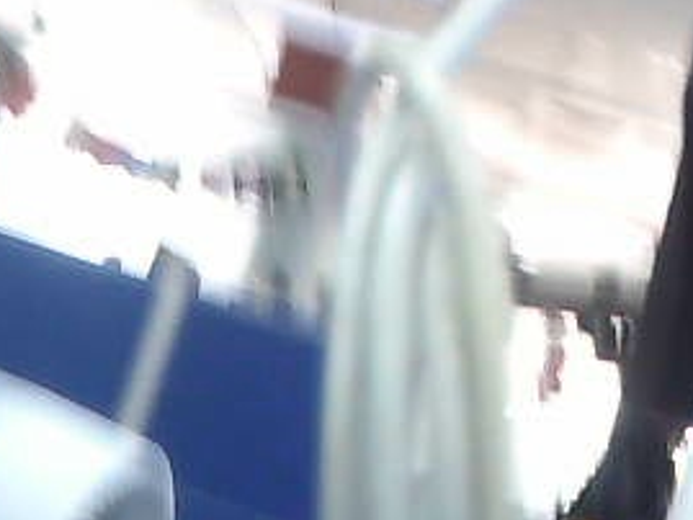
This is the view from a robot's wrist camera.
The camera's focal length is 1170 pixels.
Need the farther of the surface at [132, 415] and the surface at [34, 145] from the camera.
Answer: The surface at [34, 145].
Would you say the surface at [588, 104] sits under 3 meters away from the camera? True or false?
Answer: False.
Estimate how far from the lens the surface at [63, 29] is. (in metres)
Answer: 4.3 meters.
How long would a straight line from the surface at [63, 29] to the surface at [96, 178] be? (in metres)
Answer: 0.6 meters.
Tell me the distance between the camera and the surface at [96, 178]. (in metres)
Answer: 4.1 meters.
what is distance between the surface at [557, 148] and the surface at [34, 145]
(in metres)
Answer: 1.9 meters.
